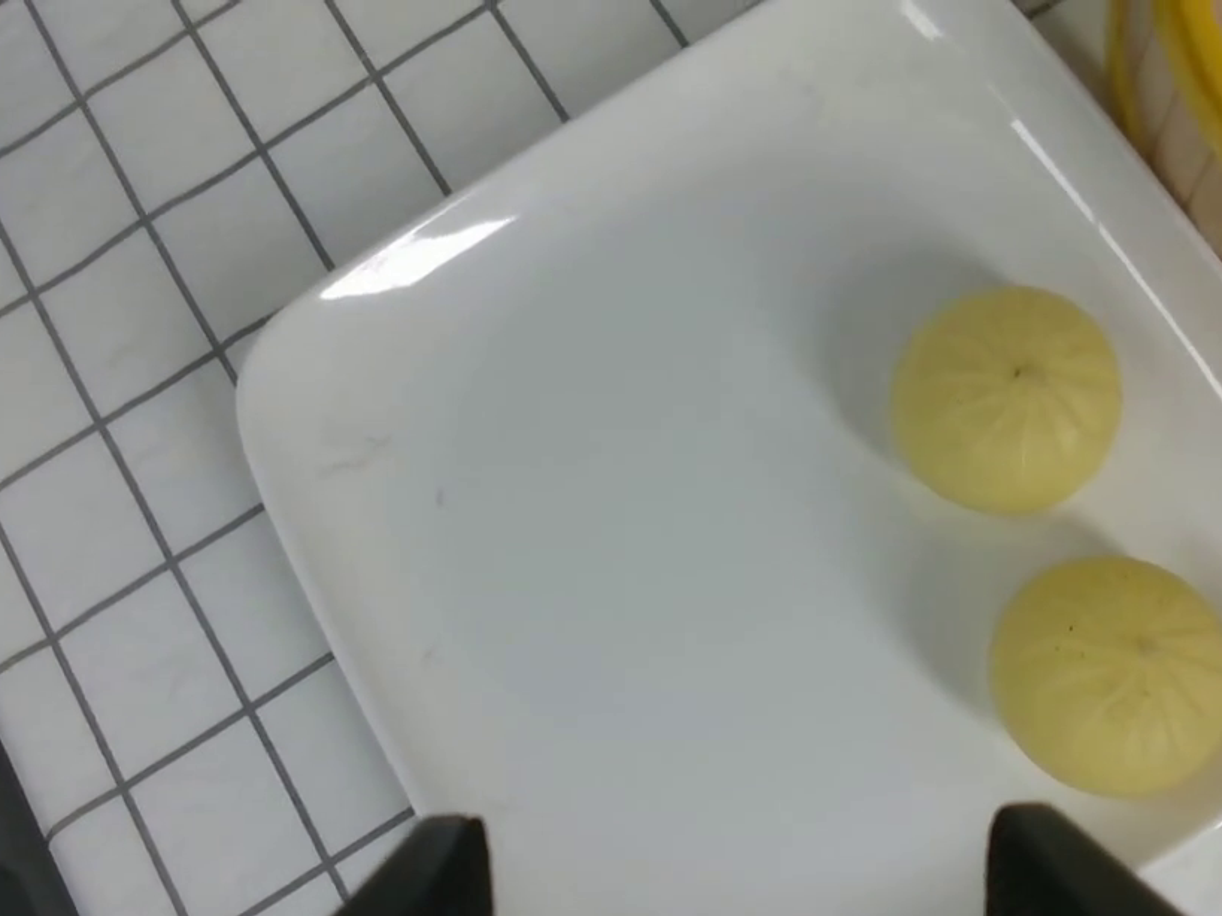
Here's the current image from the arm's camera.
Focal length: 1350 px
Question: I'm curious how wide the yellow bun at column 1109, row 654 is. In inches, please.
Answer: 2.2 inches

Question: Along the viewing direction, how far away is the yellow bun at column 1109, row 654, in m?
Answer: 0.301 metres

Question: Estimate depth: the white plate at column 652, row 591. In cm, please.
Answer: 36.4 centimetres

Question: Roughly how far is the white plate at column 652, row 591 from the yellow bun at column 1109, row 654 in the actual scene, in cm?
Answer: 12.1 centimetres

